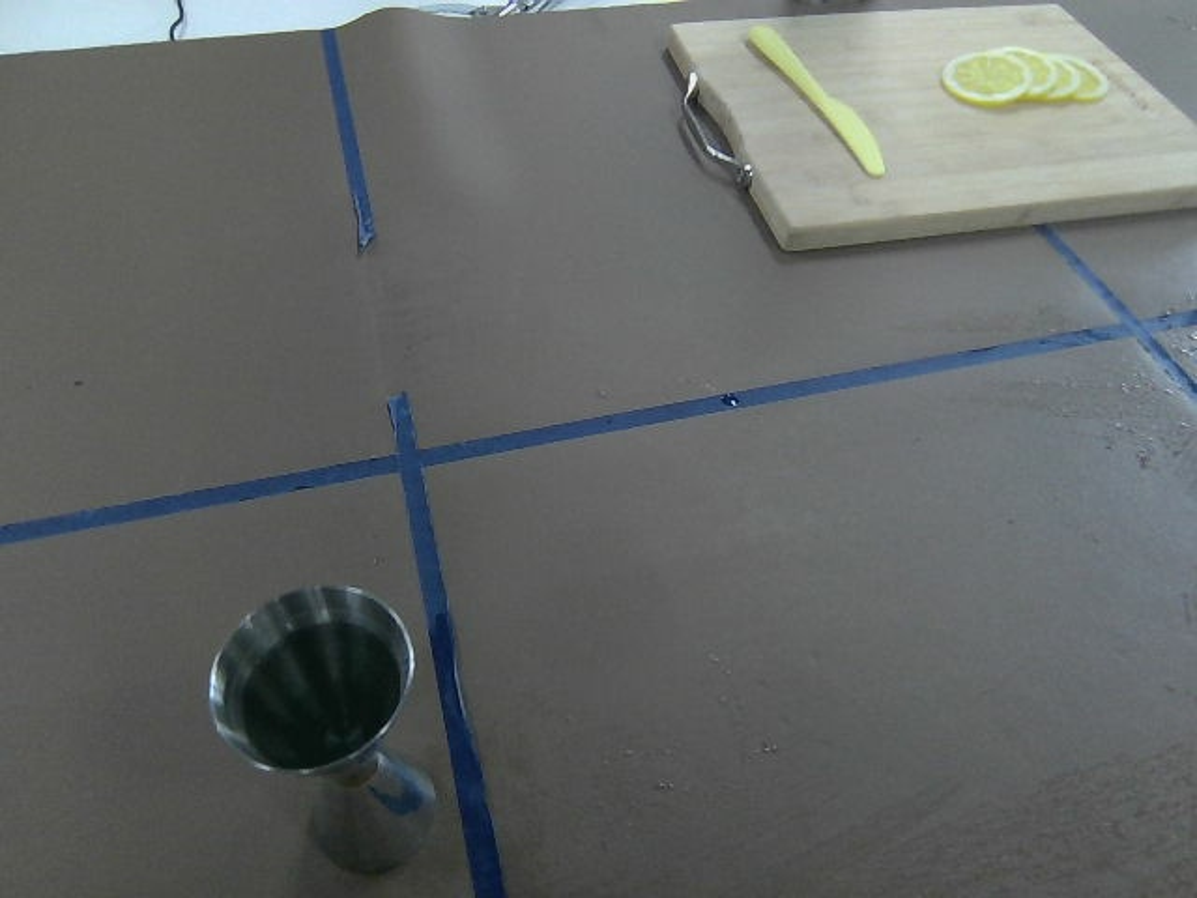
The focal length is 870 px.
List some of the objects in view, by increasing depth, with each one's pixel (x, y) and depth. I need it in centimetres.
metal jigger: [303, 637]; 23.3 cm
wooden cutting board: [954, 167]; 53.7 cm
yellow plastic knife: [842, 118]; 55.6 cm
lemon slice: [982, 77]; 59.3 cm
lemon slice: [1044, 73]; 59.5 cm
lemon slice: [1068, 77]; 59.9 cm
lemon slice: [1093, 86]; 60.3 cm

